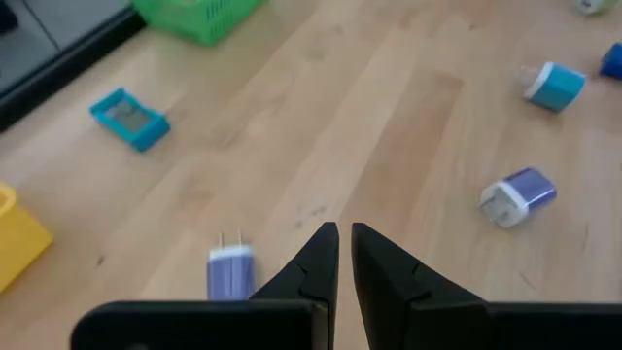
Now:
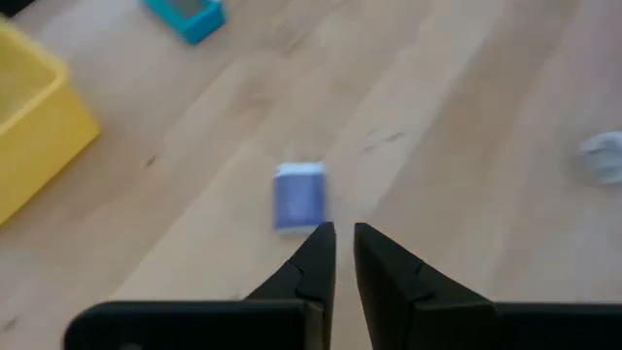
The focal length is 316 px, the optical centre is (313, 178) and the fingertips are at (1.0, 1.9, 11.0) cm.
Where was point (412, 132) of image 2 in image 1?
[335, 204]
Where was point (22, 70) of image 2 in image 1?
out of view
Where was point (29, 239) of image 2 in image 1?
out of view
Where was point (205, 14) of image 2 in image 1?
[150, 126]
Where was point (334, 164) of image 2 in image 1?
[266, 242]
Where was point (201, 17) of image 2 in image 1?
[147, 128]
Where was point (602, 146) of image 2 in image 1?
[493, 195]
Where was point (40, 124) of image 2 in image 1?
out of view
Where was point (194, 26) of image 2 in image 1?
[141, 137]
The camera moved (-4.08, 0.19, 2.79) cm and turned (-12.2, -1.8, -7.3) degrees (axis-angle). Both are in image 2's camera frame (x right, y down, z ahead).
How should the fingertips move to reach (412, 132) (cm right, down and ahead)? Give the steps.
Match in image 1: (335, 204)
Lens distortion: small
With the camera's turn undone = (335, 204) rotated by (12.2, 1.8, 7.3) degrees = (346, 140)
Parallax in x = 346 - 412 = -66 px
Pixels from centre = 346 - 313 = 33 px
Depth = (focal length * move right - pixels from centre * move ahead) / parallax = (316 * (-4.08) - 33 * 2.79) / (-66) = (-1289.28 - 92.07) / (-66) = -1381.35 / (-66) = 20.9 cm
Right of the camera = (x - centre x) * depth / focal length = (412 - 313) * 20.9 / 316 = 6.5 cm
Down from the camera = (y - centre y) * depth / focal length = (132 - 178) * 20.9 / 316 = -3.0 cm
Offset = (right, down, depth) - fingertips = (6.5, -3.0, 20.9) - (1.0, 1.9, 11.0) = (5.5, -4.9, 9.9) cm
Would the fingertips close on that exact spot? no
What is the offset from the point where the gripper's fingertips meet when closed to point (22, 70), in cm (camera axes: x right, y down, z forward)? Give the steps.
Match in image 1: out of view, so can't triangulate
Depth by eye ~ 20.0 cm
Right of the camera ~ -18.6 cm
Down from the camera ~ -6.9 cm
Offset = (right, down, depth) - fingertips = (-18.6, -6.9, 20.0) - (1.0, 1.9, 11.0) = (-19.6, -8.8, 9.0) cm
Would the fingertips close on that exact spot? no
